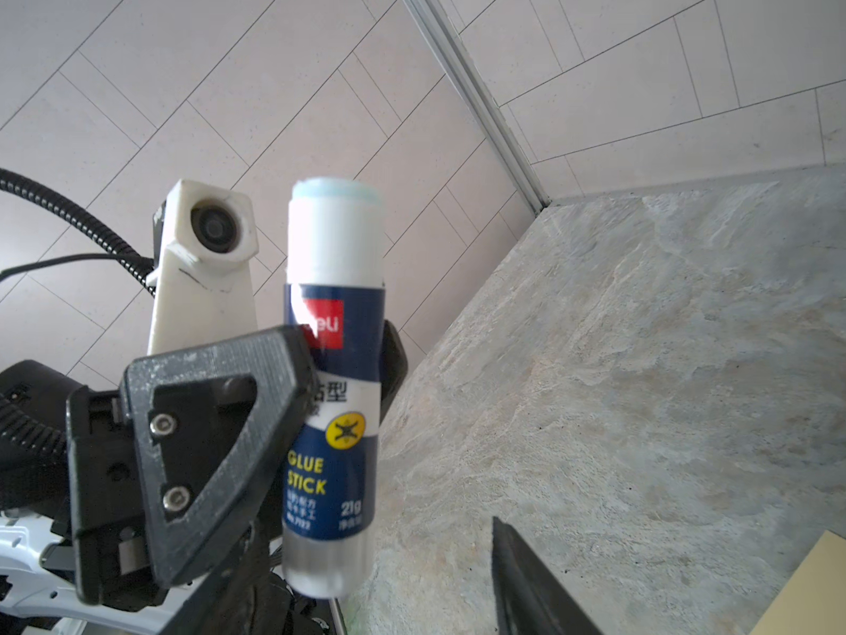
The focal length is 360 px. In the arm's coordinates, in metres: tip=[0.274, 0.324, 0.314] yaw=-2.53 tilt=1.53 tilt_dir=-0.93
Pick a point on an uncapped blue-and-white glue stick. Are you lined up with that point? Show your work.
Uncapped blue-and-white glue stick: at (333, 438)
Going straight down, the gripper lands at: (373, 546)
Error right in the picture ≈ 0.013 m (measured in the arm's xy plane; from this camera angle, the point appears left of the landing spot)
Error up in the picture ≈ 0.006 m
Picture right, in the arm's axes = (cos(yaw), sin(yaw)) = (cos(-2.53), sin(-2.53)) = (-0.819, -0.574)
Picture up, in the arm's axes = (-sin(yaw), cos(yaw)) = (0.574, -0.819)
Move = error right × picture right + error up × picture up = 0.013 × (-0.819, -0.574) + 0.006 × (0.574, -0.819) = (-0.007, -0.012) m
Goal = tip + move = (0.274, 0.324) + (-0.007, -0.012) = (0.267, 0.312) m
Distance to move = √((-0.007)² + (-0.012)²) = 0.014 m
Lined up (within 0.02 m)? 0.014 < 0.02, so yes
